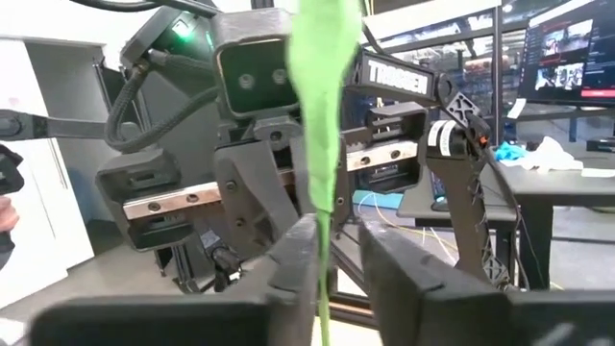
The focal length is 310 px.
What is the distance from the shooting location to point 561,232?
244.2 centimetres

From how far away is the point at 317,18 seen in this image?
7.9 centimetres

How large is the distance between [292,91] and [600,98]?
3.284 feet

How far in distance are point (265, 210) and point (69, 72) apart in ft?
12.095

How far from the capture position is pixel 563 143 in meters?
1.236

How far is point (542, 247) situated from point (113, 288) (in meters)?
2.845

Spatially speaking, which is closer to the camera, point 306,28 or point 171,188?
point 306,28

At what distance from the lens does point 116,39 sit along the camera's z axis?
9.778ft

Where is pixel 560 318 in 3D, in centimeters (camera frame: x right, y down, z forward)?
(2.9, 1.7, 3.6)

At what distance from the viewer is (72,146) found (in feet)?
9.440

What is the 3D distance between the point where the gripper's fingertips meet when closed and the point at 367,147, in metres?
0.094

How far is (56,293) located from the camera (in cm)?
252.0

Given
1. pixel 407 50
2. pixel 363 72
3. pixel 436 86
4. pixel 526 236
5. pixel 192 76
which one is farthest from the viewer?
pixel 407 50

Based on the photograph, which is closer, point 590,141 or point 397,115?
point 397,115

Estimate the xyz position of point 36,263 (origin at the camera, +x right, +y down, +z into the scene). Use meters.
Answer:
(-2.352, 0.773, 2.599)

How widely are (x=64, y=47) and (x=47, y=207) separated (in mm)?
1471

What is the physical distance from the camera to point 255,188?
0.473 ft

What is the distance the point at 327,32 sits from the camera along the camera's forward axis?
7.9 centimetres

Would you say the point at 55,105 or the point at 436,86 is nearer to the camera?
the point at 436,86

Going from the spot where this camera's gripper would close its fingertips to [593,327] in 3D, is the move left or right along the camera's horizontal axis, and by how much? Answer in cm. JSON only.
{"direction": "right", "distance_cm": 2.2}

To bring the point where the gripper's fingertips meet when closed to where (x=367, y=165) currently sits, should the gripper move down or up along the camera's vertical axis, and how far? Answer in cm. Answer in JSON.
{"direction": "up", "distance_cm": 2.3}

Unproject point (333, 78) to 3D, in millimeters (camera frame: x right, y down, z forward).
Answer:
(5, -25, 83)

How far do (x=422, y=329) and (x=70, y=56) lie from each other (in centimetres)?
381.1

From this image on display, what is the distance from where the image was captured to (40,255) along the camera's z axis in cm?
262.8

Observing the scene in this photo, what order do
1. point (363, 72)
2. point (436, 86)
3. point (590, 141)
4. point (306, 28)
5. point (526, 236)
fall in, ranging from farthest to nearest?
point (590, 141) > point (526, 236) > point (436, 86) > point (363, 72) > point (306, 28)

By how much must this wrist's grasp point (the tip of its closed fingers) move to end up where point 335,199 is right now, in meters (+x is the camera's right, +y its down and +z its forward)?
(0.002, -0.004, 0.064)

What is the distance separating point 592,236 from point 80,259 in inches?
171.37
